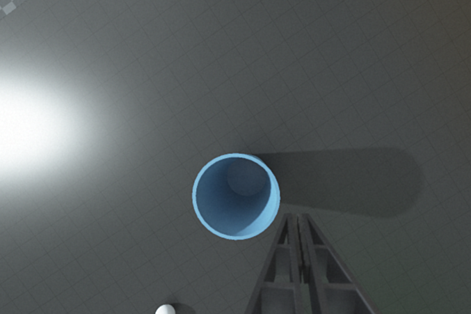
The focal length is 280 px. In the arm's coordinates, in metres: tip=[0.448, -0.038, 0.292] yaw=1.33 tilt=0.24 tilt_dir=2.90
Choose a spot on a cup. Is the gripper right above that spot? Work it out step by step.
Cup: at (236, 196)
Where the gripper would land: (281, 157)
Error right in the picture ≈ -0.055 m
Error up in the picture ≈ -0.047 m
Picture right, in the arm's axes = (cos(yaw), sin(yaw)) = (cos(1.33), sin(1.33)) = (0.238, 0.971)
Picture up, in the arm's axes = (-sin(yaw), cos(yaw)) = (-0.971, 0.238)
Move = error right · picture right + error up · picture up = -0.055 · (0.238, 0.971) + (-0.047) · (-0.971, 0.238) = (0.033, -0.065) m
Goal = tip + move = (0.448, -0.038) + (0.033, -0.065) = (0.481, -0.103) m
Distance to move = √(0.033² + (-0.065)²) = 0.073 m
Lined up (within 0.02 m)? 0.073 ≥ 0.02, so no
